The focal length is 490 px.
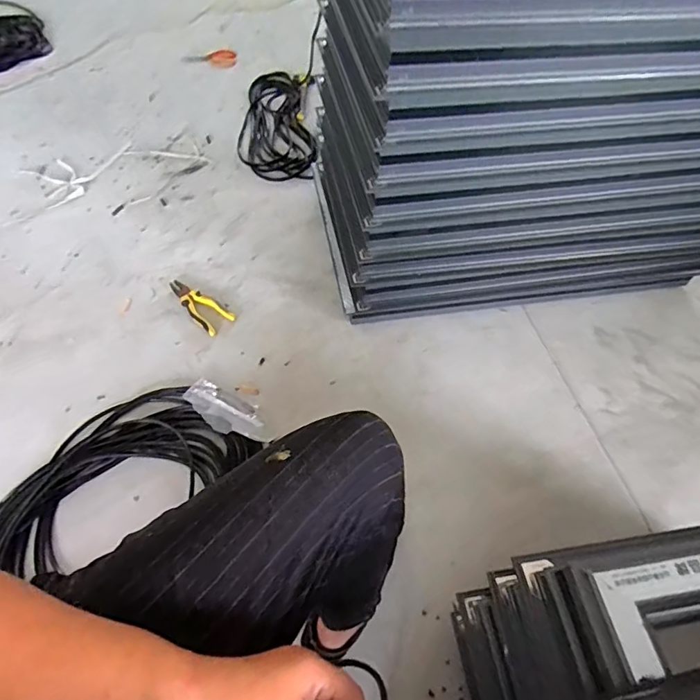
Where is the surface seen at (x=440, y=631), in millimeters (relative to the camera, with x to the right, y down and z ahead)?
(145, 453, 793)

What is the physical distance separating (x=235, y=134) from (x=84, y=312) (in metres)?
0.735

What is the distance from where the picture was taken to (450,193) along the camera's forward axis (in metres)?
0.884

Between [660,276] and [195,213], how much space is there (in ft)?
3.859

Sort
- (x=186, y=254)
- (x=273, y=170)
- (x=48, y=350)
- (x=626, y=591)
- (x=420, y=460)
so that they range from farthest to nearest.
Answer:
(x=273, y=170) > (x=186, y=254) > (x=48, y=350) > (x=420, y=460) > (x=626, y=591)

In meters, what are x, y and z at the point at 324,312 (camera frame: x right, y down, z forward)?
(-0.058, -0.085, 1.134)

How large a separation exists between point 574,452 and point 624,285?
1.580 ft

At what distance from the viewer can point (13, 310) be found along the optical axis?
1.133 m

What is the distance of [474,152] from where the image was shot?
82.8 centimetres

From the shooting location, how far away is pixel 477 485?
0.913m

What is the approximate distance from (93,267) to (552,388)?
109.8 centimetres

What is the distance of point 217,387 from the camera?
102.4 centimetres

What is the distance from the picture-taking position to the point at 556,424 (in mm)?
1010

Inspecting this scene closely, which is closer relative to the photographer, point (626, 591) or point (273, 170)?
point (626, 591)

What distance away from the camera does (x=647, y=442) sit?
1007 mm

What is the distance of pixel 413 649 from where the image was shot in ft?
2.547

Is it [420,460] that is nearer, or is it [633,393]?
[420,460]

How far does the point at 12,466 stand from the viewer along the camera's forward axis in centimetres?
89.1

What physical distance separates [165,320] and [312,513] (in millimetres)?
833

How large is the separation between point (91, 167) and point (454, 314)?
3.446 feet

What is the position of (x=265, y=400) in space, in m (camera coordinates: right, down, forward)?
(-0.174, 0.105, 1.021)

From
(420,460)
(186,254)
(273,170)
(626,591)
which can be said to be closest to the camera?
(626,591)

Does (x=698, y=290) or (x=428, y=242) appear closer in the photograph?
(x=428, y=242)
